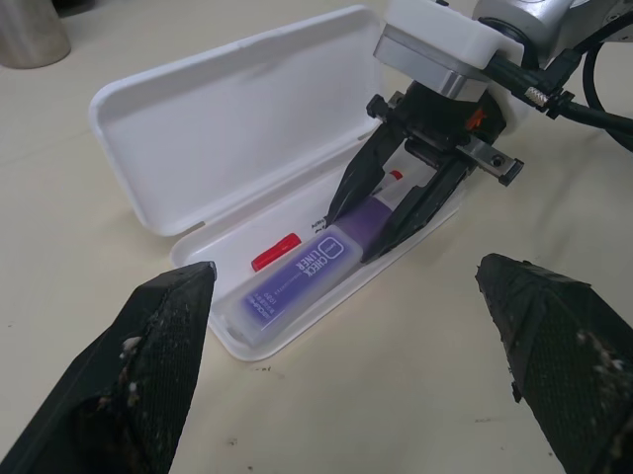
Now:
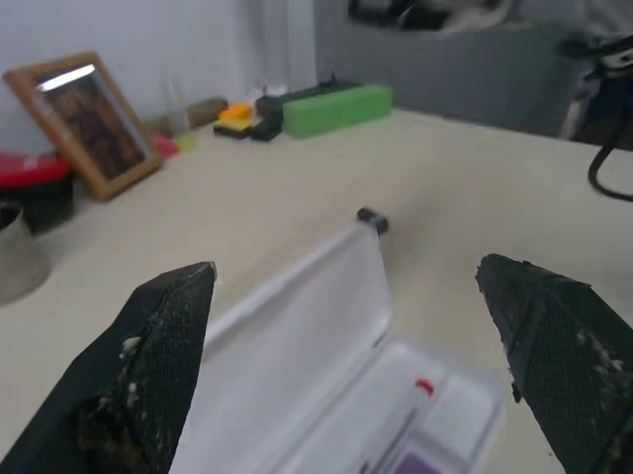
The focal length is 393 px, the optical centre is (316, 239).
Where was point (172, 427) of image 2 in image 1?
on the gripper
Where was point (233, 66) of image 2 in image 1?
out of view
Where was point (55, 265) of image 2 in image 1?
[76, 44]
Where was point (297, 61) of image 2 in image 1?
out of view
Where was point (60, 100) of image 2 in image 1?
out of view
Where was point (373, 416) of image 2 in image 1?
hidden
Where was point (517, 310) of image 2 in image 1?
on the gripper
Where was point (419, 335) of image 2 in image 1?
hidden
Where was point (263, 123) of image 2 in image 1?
out of view
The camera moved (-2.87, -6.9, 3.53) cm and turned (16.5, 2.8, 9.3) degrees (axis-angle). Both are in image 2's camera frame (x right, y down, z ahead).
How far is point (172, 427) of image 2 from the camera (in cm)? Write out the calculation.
Same point in image 1: it moves with the camera, so can't triangulate
Estimated depth ~ 7.1 cm
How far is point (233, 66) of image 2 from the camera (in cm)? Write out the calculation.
Same point in image 1: out of view, so can't triangulate
Estimated depth ~ 78.9 cm
